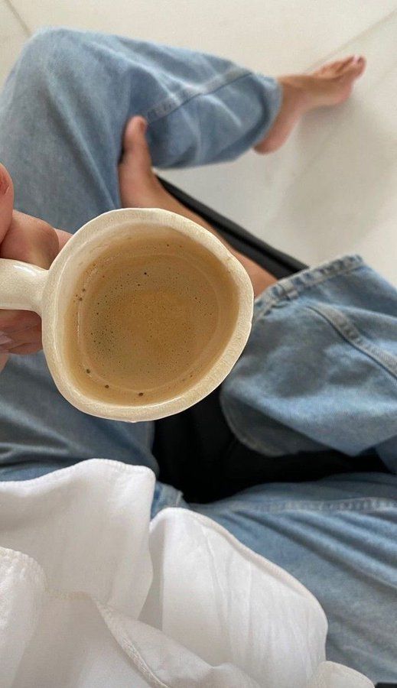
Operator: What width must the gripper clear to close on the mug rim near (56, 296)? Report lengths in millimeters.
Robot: 85 millimeters.
